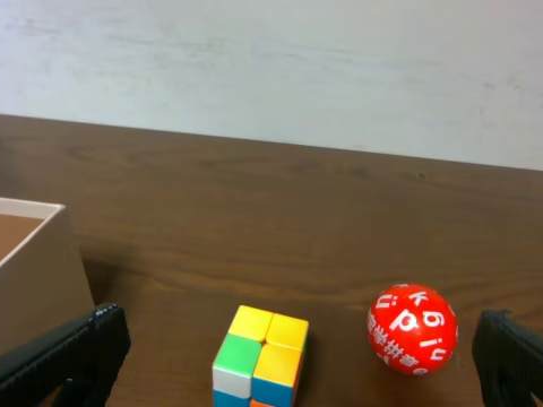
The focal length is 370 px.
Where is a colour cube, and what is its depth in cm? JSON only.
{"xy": [257, 363], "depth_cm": 21.4}
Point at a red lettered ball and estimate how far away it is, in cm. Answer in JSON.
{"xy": [413, 329], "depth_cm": 24.1}
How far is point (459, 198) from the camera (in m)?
0.510
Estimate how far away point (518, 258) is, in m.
0.407
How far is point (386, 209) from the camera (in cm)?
46.9
